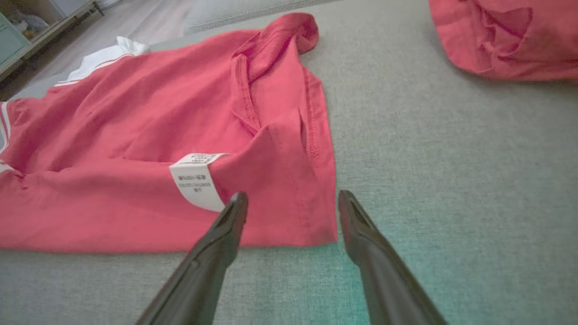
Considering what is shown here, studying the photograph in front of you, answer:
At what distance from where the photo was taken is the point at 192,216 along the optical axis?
0.477 feet

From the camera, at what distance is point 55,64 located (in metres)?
1.622

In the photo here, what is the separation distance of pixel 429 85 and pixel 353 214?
0.476 ft

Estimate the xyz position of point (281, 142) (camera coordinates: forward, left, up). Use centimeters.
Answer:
(11.3, 0.4, 1.9)

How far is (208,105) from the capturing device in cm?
19.3

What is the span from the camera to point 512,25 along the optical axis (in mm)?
139

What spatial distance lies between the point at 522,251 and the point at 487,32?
0.157 meters

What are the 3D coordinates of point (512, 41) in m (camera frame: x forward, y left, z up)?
(0.144, -0.154, 0.096)

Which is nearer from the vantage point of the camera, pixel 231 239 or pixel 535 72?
pixel 231 239

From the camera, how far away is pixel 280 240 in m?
0.130

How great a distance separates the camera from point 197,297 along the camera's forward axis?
0.061 metres

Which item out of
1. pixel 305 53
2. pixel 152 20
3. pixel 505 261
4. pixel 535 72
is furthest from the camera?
pixel 152 20

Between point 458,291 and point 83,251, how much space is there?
236 mm

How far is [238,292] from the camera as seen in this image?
125mm

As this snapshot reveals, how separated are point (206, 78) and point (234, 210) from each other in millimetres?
165

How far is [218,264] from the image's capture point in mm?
74

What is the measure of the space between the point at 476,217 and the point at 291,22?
21.2 centimetres

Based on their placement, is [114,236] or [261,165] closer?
[261,165]

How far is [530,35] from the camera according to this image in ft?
0.433

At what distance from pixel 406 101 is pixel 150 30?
2067 millimetres

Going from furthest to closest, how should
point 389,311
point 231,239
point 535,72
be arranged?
point 535,72, point 231,239, point 389,311

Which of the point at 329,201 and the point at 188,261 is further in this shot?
the point at 329,201

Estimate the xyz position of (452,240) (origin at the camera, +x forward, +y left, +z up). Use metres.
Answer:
(0.117, -0.087, -0.032)
